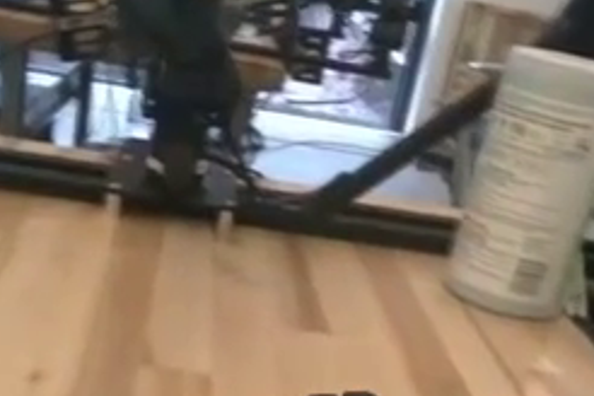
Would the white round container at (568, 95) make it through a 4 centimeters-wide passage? no
